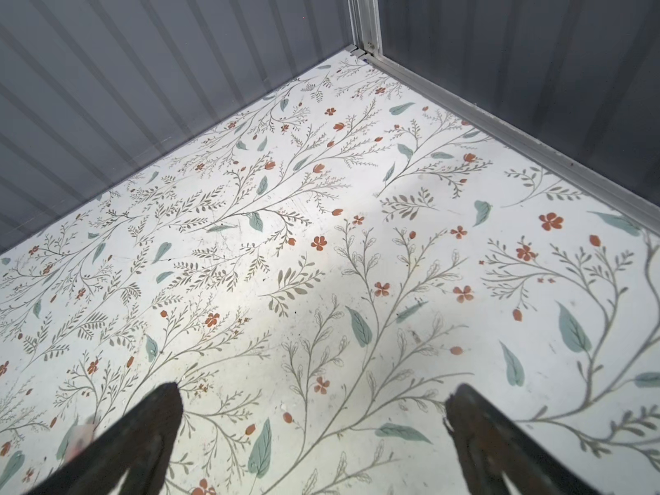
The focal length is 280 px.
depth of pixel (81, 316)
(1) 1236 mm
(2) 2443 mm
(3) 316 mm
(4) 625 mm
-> (3) 316 mm
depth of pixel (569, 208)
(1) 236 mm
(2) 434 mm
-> (1) 236 mm
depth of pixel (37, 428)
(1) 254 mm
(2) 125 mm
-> (1) 254 mm
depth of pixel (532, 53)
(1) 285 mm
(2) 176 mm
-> (1) 285 mm
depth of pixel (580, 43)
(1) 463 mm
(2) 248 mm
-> (2) 248 mm
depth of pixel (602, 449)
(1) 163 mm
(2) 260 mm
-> (1) 163 mm
